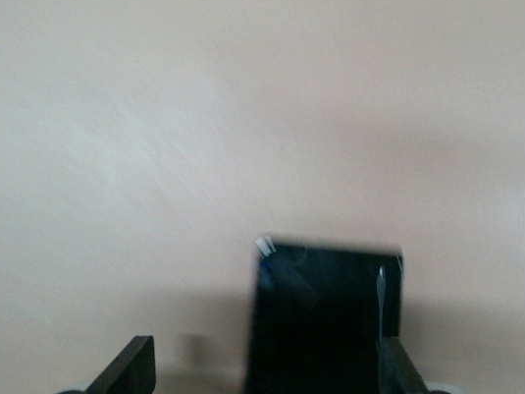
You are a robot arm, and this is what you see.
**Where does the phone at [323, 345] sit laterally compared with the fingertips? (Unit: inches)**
right by 0.9 inches

